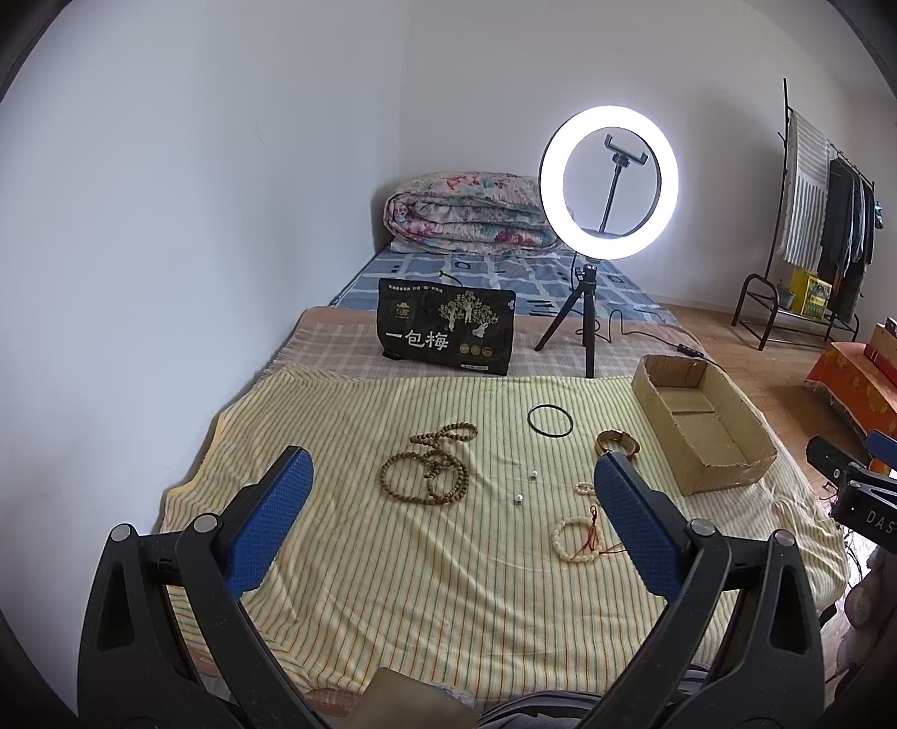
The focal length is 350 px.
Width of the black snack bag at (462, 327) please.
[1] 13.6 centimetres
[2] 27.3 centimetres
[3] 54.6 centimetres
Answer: [1] 13.6 centimetres
